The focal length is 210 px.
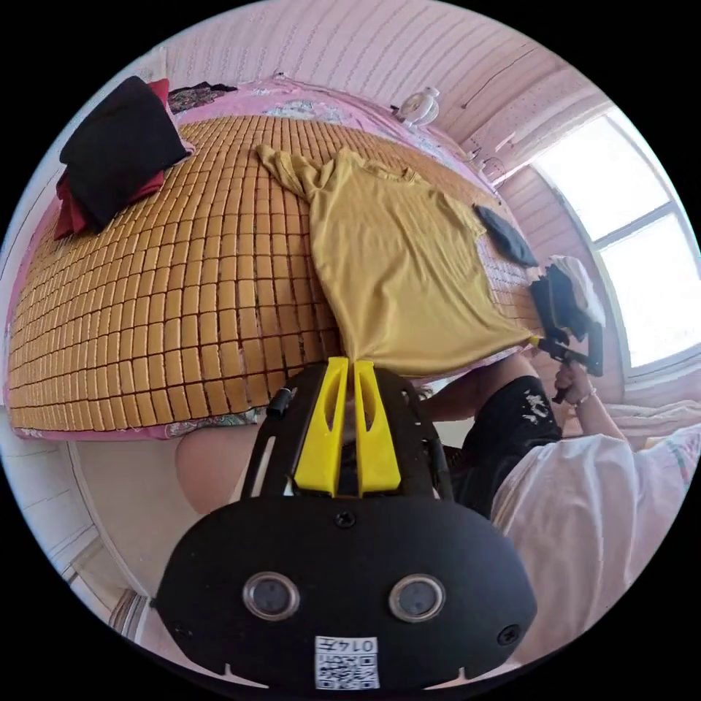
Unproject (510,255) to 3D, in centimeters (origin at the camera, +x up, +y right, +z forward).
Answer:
(37.4, 56.9, 56.4)

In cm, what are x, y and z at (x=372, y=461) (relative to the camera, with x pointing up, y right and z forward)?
(-3.6, 0.7, 6.7)

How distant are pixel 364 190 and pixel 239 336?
40.3 centimetres

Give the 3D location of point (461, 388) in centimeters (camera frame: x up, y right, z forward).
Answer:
(-9.5, 34.1, 59.4)

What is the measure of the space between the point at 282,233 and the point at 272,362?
19.9cm

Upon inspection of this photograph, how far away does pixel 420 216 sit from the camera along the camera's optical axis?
0.415 meters

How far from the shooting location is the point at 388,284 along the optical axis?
32.3cm

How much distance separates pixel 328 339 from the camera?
0.267 m

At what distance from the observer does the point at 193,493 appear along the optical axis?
0.541ft

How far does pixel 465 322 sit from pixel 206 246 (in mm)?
474

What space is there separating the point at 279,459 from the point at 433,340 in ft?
1.059

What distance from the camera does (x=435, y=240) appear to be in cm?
41.0

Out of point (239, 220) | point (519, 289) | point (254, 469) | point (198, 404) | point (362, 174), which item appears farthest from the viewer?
point (519, 289)

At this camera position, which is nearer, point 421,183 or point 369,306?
point 369,306

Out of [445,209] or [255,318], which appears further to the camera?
[445,209]

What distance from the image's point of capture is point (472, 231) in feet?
1.684

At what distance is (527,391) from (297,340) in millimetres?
514

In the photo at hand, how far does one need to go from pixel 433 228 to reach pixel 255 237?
401 mm

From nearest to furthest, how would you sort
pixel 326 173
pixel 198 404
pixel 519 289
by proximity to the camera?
1. pixel 198 404
2. pixel 326 173
3. pixel 519 289

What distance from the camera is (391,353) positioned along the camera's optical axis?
29.5cm

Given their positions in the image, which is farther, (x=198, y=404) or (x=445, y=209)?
(x=445, y=209)

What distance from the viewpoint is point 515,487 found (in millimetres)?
234

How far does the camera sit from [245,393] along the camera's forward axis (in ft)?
0.707
